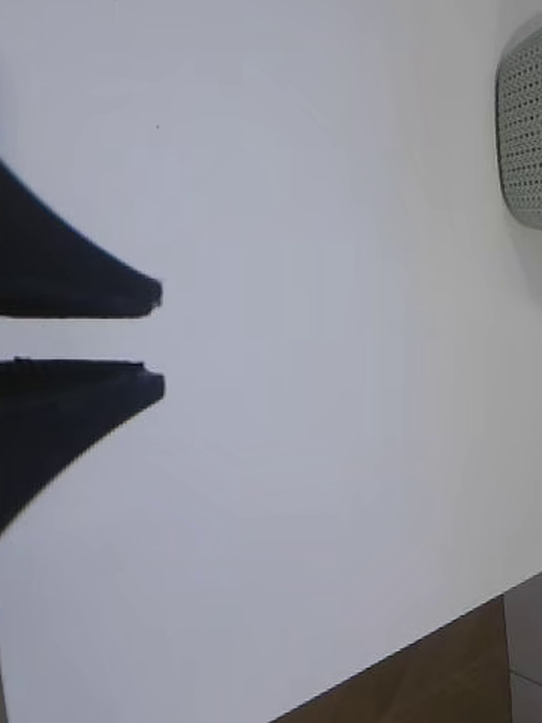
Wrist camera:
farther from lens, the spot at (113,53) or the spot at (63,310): the spot at (113,53)
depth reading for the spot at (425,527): 0.48 metres
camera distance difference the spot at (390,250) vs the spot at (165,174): 0.09 metres
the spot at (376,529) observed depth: 0.45 metres
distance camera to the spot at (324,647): 0.43 metres
